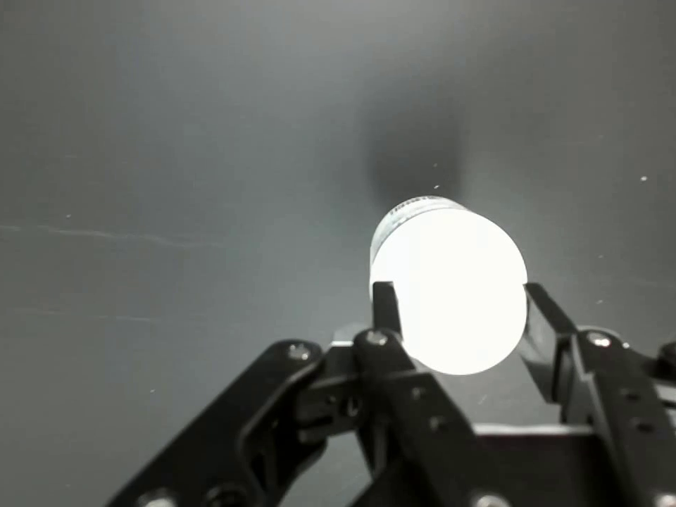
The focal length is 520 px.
Where along the depth axis is pixel <601, 350>, counting from the camera in cm? Answer in JSON.
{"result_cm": 11.8}

Find the distance between pixel <143, 164> and the camera. Answer in cm. Answer in JSON.
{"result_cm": 33.1}

How far from the camera would you say pixel <258, 94> is in cm? Answer in JSON.
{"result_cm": 31.2}

How far apart are pixel <220, 82> and pixel <601, 350> in real space, point to point in cm? Answer in JSON.
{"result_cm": 26.6}

